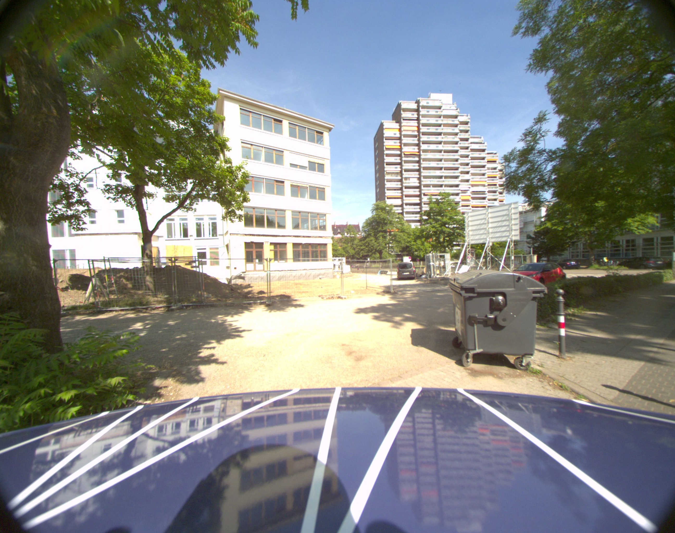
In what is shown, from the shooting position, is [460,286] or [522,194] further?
[522,194]

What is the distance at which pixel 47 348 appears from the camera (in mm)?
2484

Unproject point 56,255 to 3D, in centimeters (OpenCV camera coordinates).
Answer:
(-3677, -175, 3087)

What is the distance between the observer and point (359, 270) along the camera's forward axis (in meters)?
43.3

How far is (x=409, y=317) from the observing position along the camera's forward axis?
25.0ft

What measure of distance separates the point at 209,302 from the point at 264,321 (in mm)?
4661

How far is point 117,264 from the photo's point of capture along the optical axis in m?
8.42

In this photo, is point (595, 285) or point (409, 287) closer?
point (595, 285)

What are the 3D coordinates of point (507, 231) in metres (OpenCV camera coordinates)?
(15.89, -3.58, 22.35)

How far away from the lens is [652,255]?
33371 mm

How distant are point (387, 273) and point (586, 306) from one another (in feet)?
96.1

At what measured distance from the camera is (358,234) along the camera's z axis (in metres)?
52.0

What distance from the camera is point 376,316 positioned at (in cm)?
798

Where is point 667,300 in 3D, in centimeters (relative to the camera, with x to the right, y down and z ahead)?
(1058, 103, 764)

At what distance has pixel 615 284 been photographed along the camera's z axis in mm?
8911

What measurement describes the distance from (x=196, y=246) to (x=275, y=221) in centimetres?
1105

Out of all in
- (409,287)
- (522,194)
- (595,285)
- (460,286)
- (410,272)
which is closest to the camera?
(460,286)

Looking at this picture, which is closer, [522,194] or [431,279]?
[522,194]

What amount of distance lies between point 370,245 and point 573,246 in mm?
37702

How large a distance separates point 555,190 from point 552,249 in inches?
1686

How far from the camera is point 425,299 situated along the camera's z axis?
11508 millimetres

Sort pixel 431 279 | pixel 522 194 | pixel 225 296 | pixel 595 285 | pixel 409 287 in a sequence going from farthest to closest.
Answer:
pixel 431 279 → pixel 409 287 → pixel 225 296 → pixel 595 285 → pixel 522 194

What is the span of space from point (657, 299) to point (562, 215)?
4.01 meters
